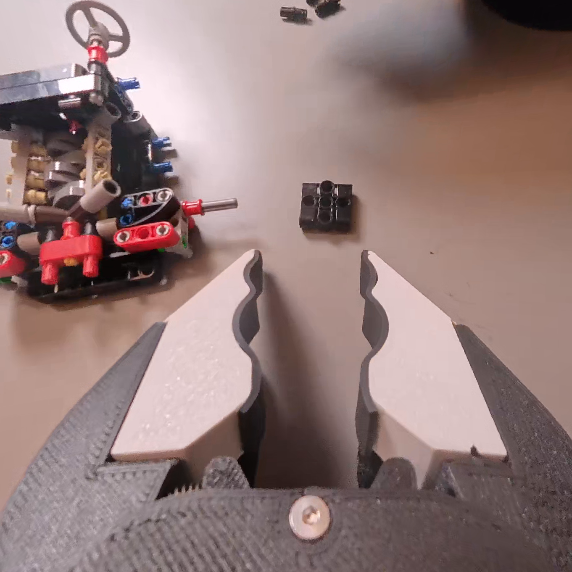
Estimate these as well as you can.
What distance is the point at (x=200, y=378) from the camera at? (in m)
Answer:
0.079
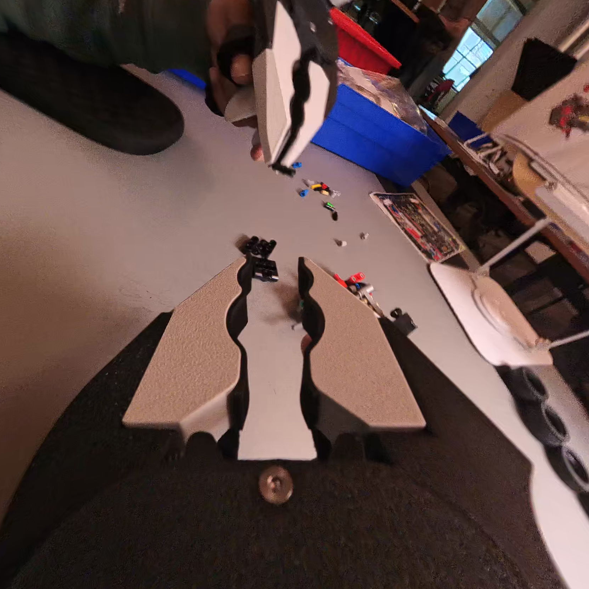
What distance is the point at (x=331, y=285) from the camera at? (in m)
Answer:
0.111
